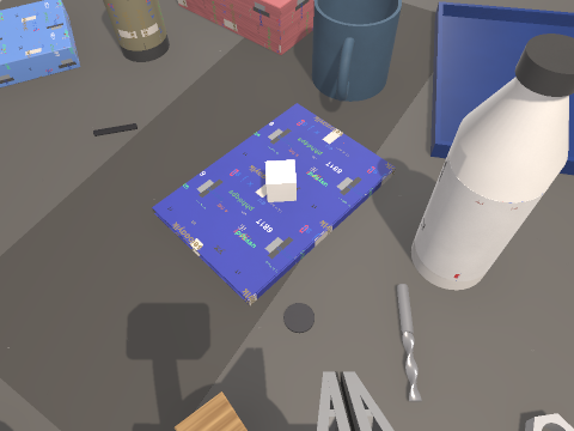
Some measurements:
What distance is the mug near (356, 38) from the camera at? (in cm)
approximately 41.5 cm

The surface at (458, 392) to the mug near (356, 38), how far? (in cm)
approximately 30.1 cm

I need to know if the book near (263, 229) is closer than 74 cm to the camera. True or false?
true

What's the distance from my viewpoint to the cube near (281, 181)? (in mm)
approximately 372 mm

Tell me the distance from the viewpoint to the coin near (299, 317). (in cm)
approximately 34.1 cm

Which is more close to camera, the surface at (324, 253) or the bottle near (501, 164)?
the bottle near (501, 164)

